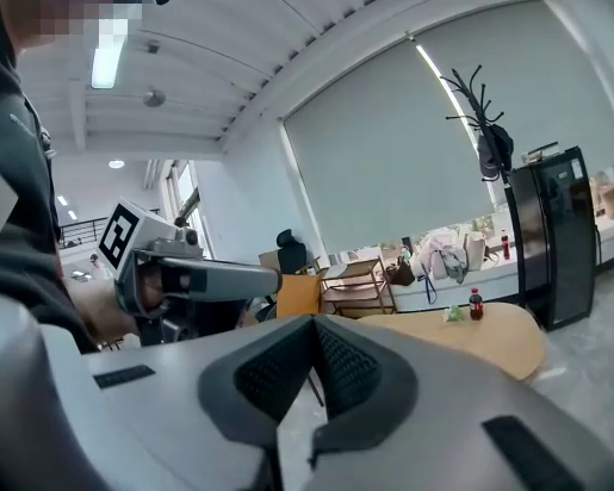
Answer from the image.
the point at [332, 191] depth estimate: 1.89 metres
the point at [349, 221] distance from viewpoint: 1.85 metres
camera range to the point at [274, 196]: 2.14 metres
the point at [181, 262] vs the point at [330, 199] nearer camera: the point at [181, 262]
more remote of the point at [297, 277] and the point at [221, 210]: the point at [221, 210]
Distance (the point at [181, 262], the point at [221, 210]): 3.28 metres
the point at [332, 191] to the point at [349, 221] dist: 0.38 metres
